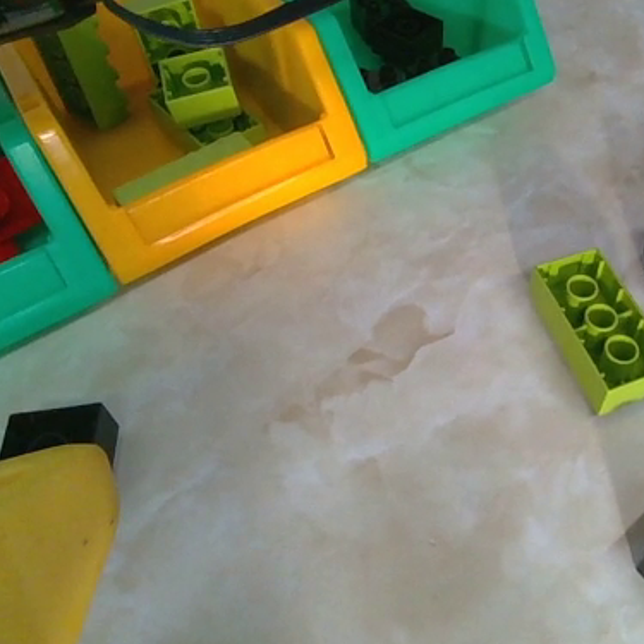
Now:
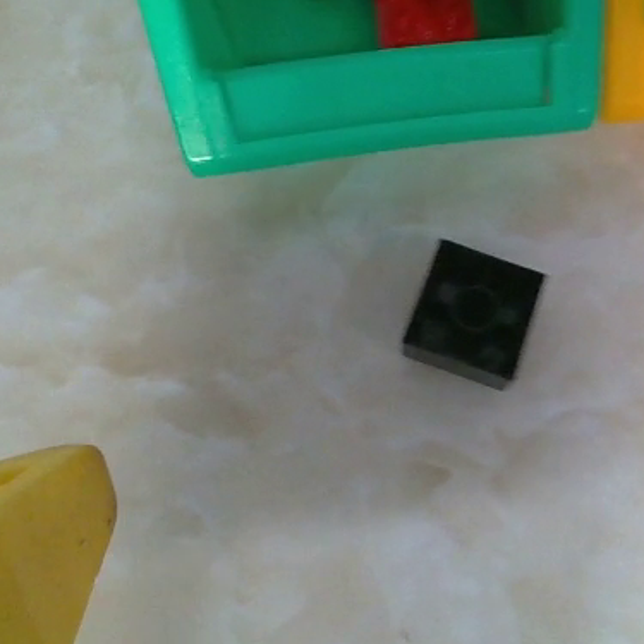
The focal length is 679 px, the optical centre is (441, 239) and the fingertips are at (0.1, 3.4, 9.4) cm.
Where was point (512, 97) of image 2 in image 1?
[40, 292]
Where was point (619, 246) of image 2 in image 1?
[187, 363]
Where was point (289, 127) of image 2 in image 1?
out of view
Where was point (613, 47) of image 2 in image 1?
[94, 231]
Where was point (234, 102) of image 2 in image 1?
out of view
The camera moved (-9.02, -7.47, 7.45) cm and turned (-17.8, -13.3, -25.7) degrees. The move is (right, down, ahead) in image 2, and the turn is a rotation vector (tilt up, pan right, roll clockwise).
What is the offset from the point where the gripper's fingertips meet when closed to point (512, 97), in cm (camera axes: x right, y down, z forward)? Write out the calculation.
In image 1: (40, 292)
Lens distortion: small
With the camera's turn undone = (40, 292) rotated by (17.8, 13.3, 25.7) degrees = (271, -51)
Shift in x = 271 - 512 = -241 px
Pixels from centre = 271 - 441 = -170 px
Depth = (focal length * move right - pixels from centre * move ahead) / shift = (679 * (-9.02) - (-170) * 7.45) / (-241) = (-6124.58 - (-1266.5)) / (-241) = -4858.08 / (-241) = 20.2 cm
Right of the camera = (x - centre x) * depth / focal length = (512 - 441) * 20.2 / 679 = 2.1 cm
Down from the camera = (y - centre y) * depth / focal length = (97 - 239) * 20.2 / 679 = -4.2 cm
Offset = (right, down, depth) - fingertips = (2.1, -4.2, 20.2) - (0.1, 3.4, 9.4) = (2.0, -7.6, 10.8) cm
Would the fingertips close on that exact spot? no
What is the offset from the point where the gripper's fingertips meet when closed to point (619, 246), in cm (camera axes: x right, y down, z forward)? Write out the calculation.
In image 1: (187, 363)
Lens distortion: small
With the camera's turn undone = (187, 363) rotated by (17.8, 13.3, 25.7) degrees = (368, 72)
Shift in x = 368 - 619 = -251 px
Pixels from centre = 368 - 441 = -73 px
Depth = (focal length * move right - pixels from centre * move ahead) / shift = (679 * (-9.02) - (-73) * 7.45) / (-251) = (-6124.58 - (-543.85)) / (-251) = -5580.73 / (-251) = 22.2 cm
Right of the camera = (x - centre x) * depth / focal length = (619 - 441) * 22.2 / 679 = 5.8 cm
Down from the camera = (y - centre y) * depth / focal length = (246 - 239) * 22.2 / 679 = 0.2 cm
Offset = (right, down, depth) - fingertips = (5.8, 0.2, 22.2) - (0.1, 3.4, 9.4) = (5.7, -3.2, 12.8) cm
Would the fingertips close on that exact spot? no
